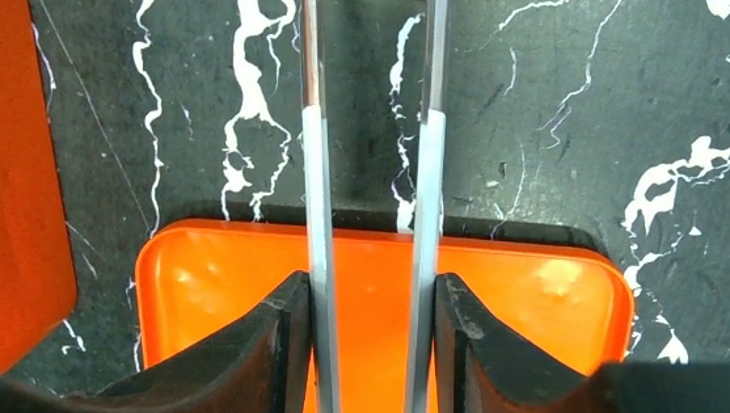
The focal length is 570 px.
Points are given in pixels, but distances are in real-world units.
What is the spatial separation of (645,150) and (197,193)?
0.17 m

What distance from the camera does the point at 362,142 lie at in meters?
0.21

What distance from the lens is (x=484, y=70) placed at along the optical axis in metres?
0.19

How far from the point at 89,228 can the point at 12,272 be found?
35mm

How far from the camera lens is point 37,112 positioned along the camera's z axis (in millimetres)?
209

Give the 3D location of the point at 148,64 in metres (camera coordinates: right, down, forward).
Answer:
(-0.076, -0.050, 0.205)

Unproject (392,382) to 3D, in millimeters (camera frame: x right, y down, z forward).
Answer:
(12, 74, 236)

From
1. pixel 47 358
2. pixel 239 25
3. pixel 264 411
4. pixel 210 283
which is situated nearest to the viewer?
pixel 264 411

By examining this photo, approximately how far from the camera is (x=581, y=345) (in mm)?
221

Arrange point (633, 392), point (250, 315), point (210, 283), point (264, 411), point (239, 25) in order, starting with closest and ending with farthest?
point (633, 392) → point (264, 411) → point (250, 315) → point (239, 25) → point (210, 283)

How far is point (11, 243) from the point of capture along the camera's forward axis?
19.9 cm

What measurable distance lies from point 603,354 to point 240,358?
180mm

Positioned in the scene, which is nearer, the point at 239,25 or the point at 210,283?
the point at 239,25

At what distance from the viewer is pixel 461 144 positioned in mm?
203

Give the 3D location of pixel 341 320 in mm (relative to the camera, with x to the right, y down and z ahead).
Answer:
(-9, 46, 228)

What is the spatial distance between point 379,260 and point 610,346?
0.10 m

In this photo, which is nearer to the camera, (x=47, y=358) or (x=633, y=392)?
(x=633, y=392)

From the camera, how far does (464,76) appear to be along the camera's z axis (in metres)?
0.20

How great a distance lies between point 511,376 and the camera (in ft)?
0.25

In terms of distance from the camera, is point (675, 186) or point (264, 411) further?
point (675, 186)

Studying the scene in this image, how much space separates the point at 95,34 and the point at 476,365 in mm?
183

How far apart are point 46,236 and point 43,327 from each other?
3.4 cm

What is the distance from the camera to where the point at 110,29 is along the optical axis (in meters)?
0.20
